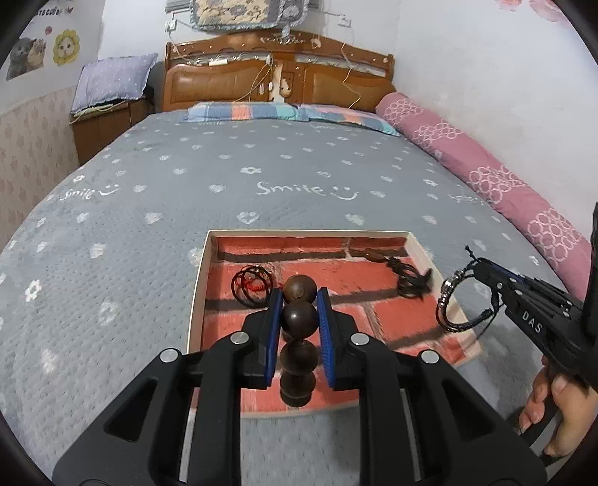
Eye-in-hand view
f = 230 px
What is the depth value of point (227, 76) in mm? roughly 1251 mm
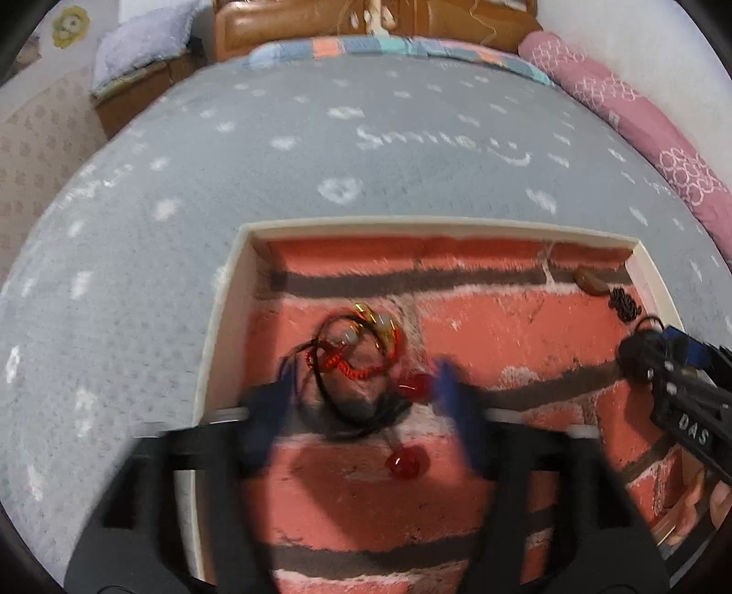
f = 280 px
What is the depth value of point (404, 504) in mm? roughly 103 mm
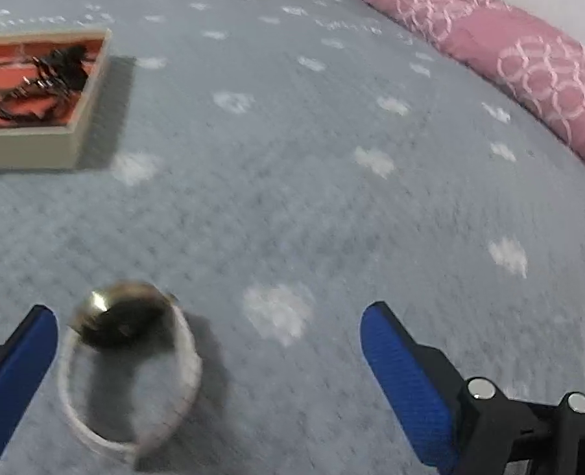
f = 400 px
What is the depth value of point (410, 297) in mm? roughly 229 mm
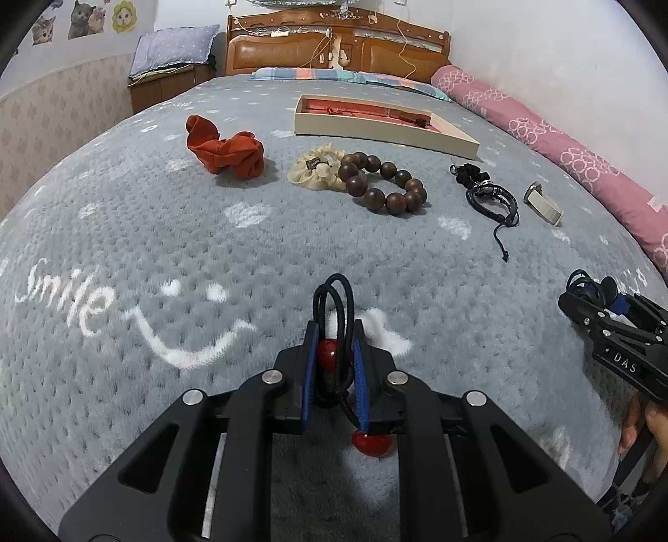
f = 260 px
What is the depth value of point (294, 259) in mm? roughly 168 mm
